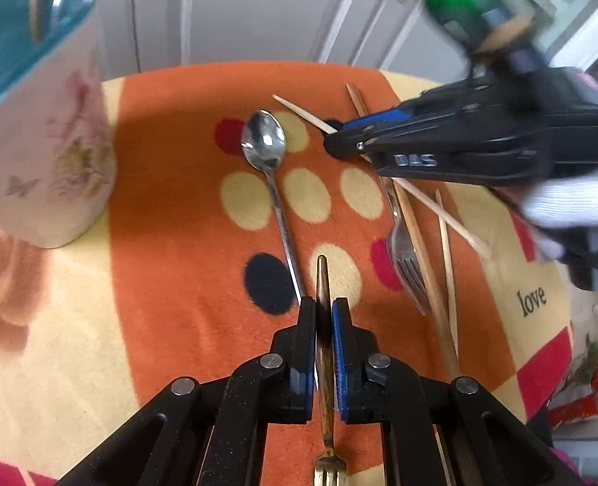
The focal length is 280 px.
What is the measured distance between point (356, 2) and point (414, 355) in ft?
1.888

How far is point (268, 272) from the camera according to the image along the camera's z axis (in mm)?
167

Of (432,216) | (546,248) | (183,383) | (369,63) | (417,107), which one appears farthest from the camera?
(369,63)

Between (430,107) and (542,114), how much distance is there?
92 millimetres

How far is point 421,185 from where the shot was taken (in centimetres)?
22.3

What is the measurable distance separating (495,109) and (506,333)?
0.200 meters

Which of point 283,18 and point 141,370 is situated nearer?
point 141,370

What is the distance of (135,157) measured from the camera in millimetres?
172

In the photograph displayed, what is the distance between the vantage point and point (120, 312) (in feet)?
0.450

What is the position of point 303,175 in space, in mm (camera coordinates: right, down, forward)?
(3, -48, 197)

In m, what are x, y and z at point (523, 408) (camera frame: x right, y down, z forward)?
(0.206, 0.158, 0.168)

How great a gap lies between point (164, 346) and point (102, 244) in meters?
0.074

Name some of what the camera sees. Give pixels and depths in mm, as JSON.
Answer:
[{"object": "silver fork", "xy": [406, 256], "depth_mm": 189}, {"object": "silver spoon", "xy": [262, 140], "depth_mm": 188}]

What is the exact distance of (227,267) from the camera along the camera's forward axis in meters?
0.162

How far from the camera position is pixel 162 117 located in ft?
0.619

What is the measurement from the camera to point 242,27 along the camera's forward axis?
40.2 centimetres

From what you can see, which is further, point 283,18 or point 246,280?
point 283,18

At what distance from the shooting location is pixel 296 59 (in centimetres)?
50.9
